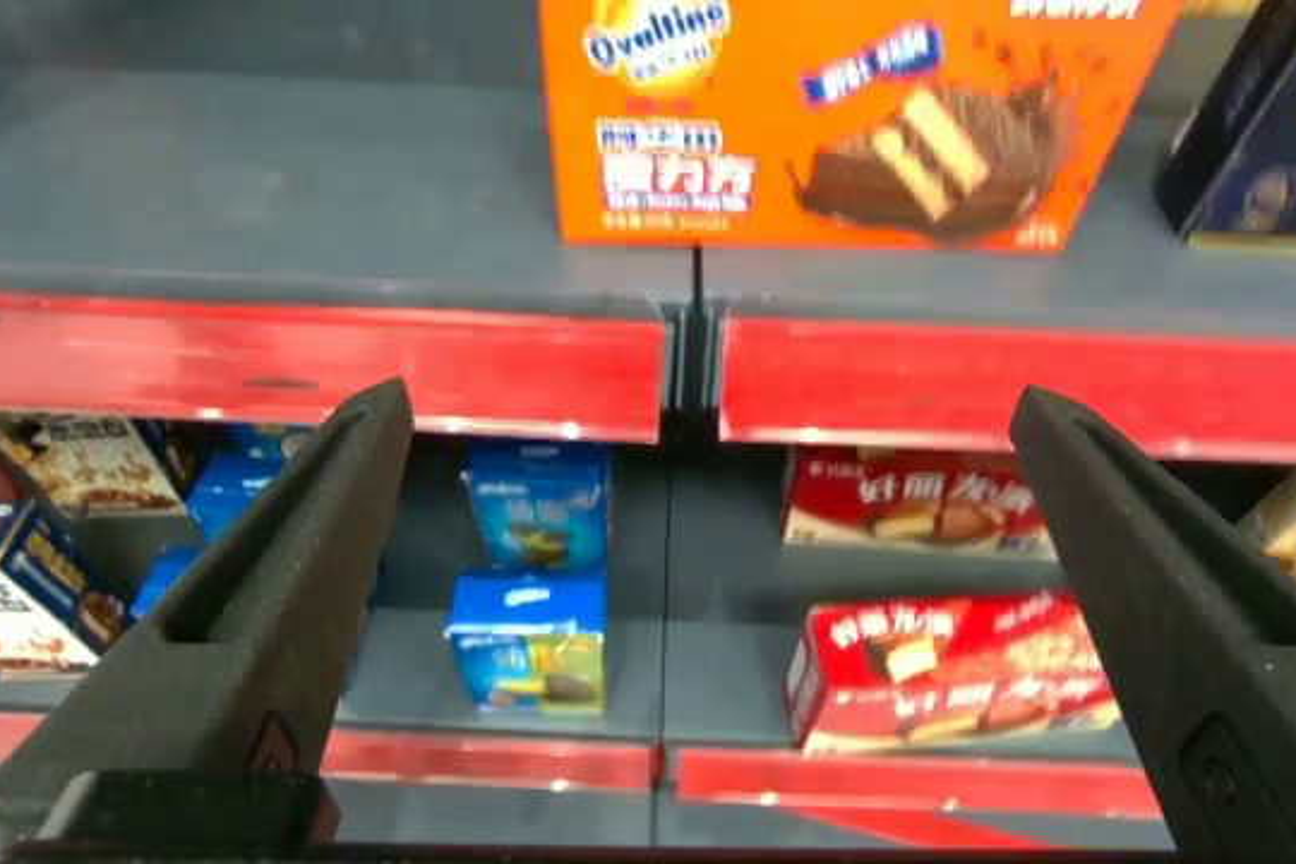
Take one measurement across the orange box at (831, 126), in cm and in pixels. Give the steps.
Real size ≈ 17.1 cm
Endpoints: (550, 126), (1119, 126)
Apparent size = 1119 − 550 = 569 px
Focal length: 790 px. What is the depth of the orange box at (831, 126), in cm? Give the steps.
Depth = focal length × real size / apparent size = 790 × 17.1 / 569 = 23.7 cm
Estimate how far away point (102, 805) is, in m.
0.059
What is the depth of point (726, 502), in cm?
65.3
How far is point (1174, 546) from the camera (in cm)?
8.9
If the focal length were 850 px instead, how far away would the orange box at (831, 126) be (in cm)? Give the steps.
Depth = focal length × real size / apparent size = 850 × 17.1 / 569 = 25.5 cm
